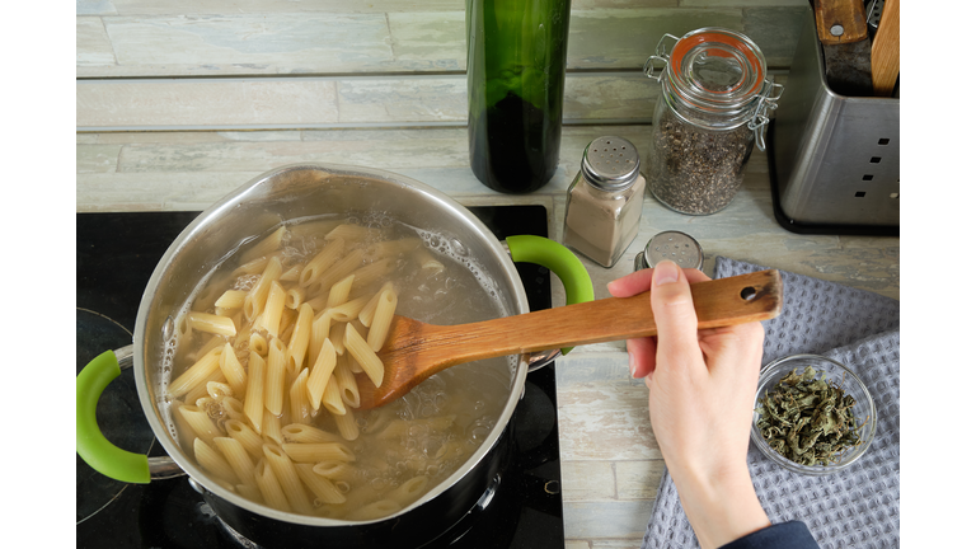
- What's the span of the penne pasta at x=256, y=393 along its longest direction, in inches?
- Around 2.0 inches long.
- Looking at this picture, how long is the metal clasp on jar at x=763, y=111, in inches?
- Somewhere around 1.9 inches.
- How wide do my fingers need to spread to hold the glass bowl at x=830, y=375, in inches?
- I'd say 3.4 inches.
